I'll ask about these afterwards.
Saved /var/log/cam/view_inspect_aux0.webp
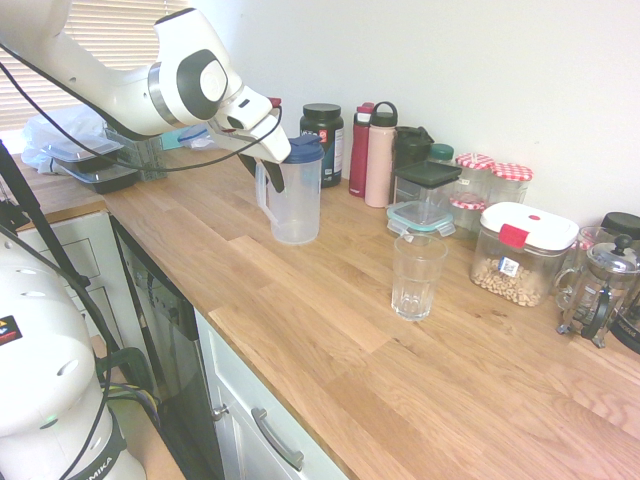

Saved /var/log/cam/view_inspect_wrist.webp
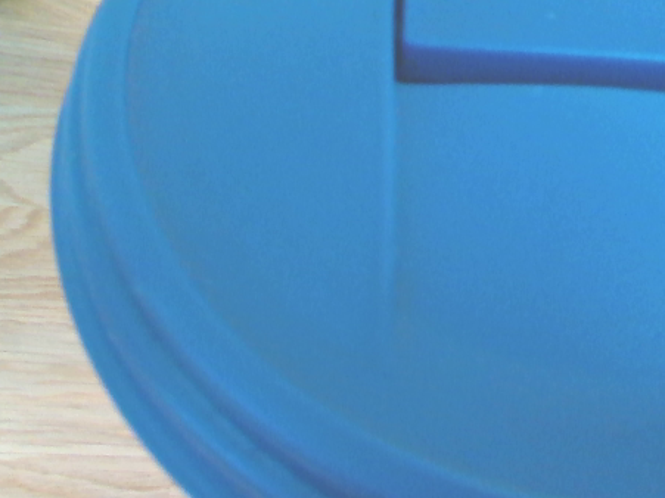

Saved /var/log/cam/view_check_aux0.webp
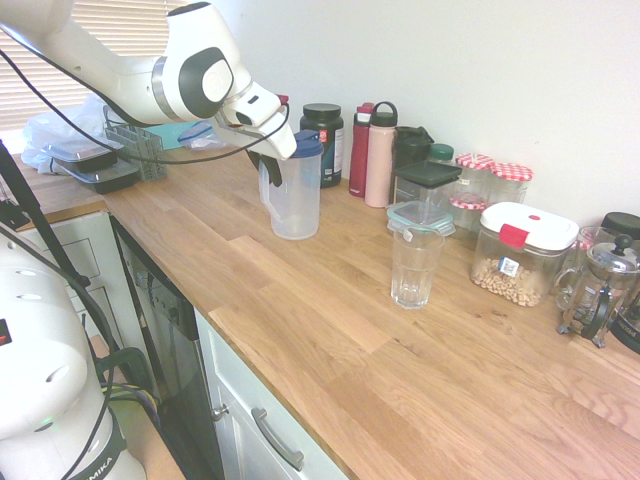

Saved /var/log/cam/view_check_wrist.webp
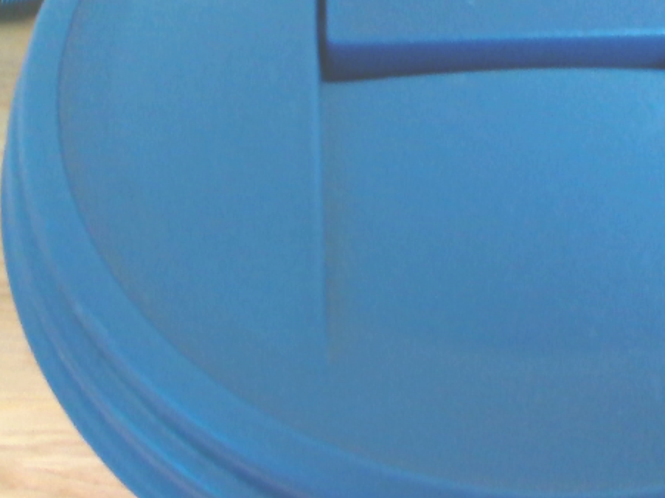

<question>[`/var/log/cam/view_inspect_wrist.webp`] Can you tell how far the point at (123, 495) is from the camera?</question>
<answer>26.6 centimetres.</answer>
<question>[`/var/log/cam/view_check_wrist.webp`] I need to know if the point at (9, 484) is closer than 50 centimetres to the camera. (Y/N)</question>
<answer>Y.</answer>
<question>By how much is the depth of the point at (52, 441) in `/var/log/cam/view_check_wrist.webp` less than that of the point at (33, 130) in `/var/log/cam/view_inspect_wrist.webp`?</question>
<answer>4.8 centimetres.</answer>
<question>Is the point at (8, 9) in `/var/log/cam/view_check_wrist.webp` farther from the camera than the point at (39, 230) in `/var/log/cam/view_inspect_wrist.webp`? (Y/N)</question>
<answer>Y.</answer>
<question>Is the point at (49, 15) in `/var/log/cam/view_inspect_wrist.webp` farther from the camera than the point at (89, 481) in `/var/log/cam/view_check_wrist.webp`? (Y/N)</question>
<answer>Y.</answer>
